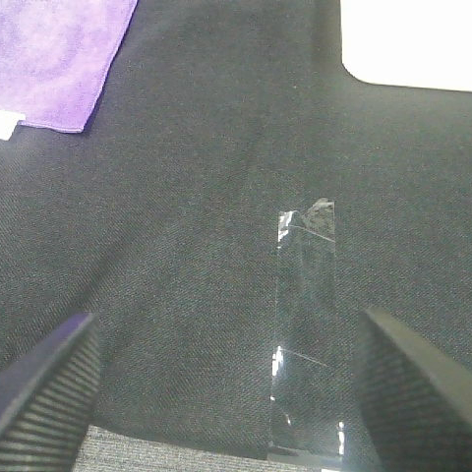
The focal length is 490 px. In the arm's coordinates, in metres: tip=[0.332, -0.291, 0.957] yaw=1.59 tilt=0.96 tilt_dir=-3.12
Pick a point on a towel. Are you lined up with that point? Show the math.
Towel: pixel (31, 58)
Where the gripper would land if it went straight down: (217, 468)
Gap right in the picture ≈ -0.179 m
Gap up in the picture ≈ 0.359 m
Picture right, in the arm's axes = (cos(yaw), sin(yaw)) = (cos(1.59), sin(1.59)) = (-0.019, 1.000)
Picture up, in the arm's axes = (-sin(yaw), cos(yaw)) = (-1.000, -0.019)
Move = gap right × picture right + gap up × picture up = -0.179 × (-0.019, 1.000) + 0.359 × (-1.000, -0.019) = (-0.356, -0.186) m
New position = tip + move = (0.332, -0.291) + (-0.356, -0.186) = (-0.024, -0.477) m
Distance to move = √((-0.356)² + (-0.186)²) = 0.402 m
Lined up (within 0.02 m)? 0.402 ≥ 0.02, so no
